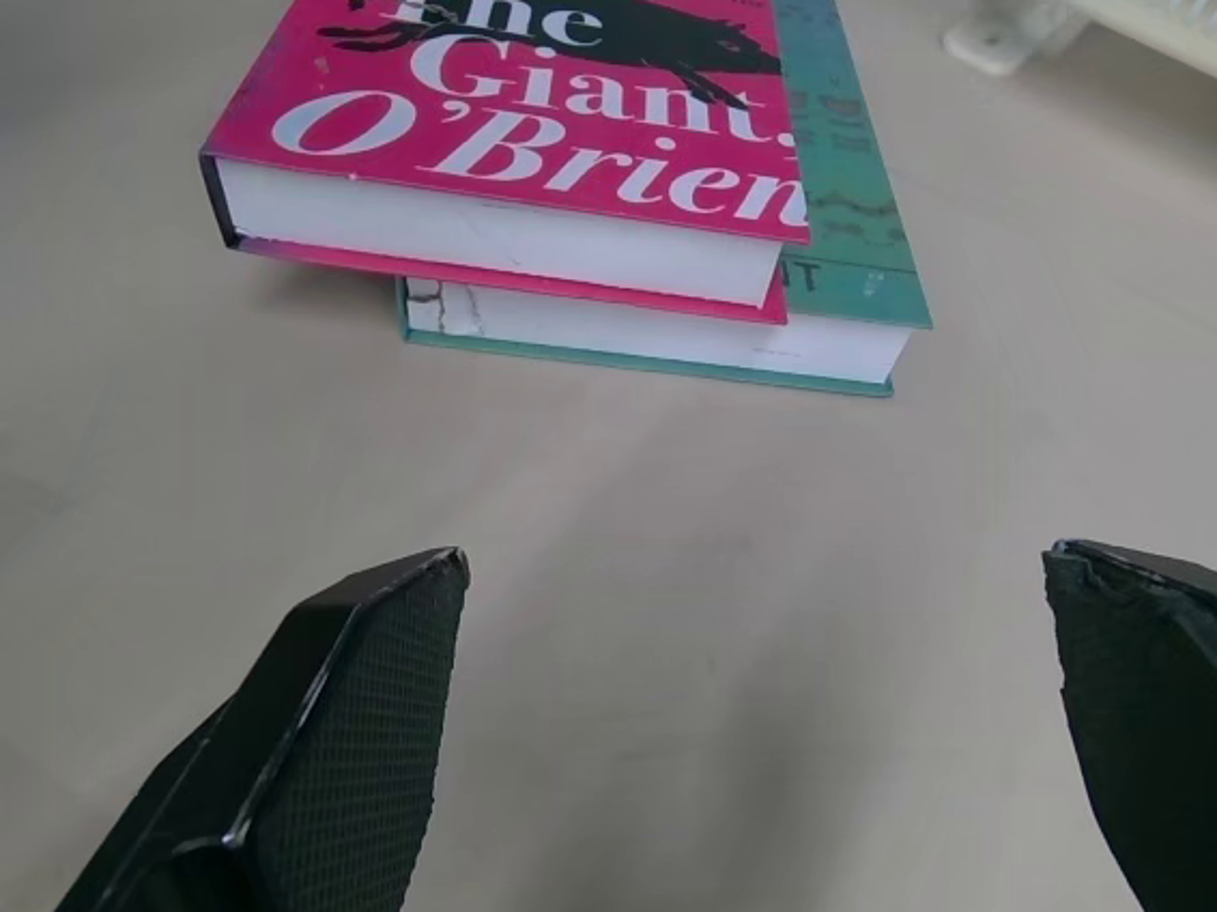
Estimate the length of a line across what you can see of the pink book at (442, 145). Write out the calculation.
Physical size ≈ 16.5 cm
Opposite edges: (207, 145), (794, 145)
Size in pixels = 794 - 207 = 587 px
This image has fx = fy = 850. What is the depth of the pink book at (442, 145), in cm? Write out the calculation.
Distance from the camera = focal length · physical size / size in pixels = 850 · 16.5 / 587 = 23.9 cm
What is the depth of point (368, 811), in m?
0.073
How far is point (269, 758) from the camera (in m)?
0.061
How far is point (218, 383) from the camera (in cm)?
23.9
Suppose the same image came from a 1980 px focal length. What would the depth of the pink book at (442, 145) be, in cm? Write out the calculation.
Distance from the camera = focal length · physical size / size in pixels = 1980 · 16.5 / 587 = 55.7 cm
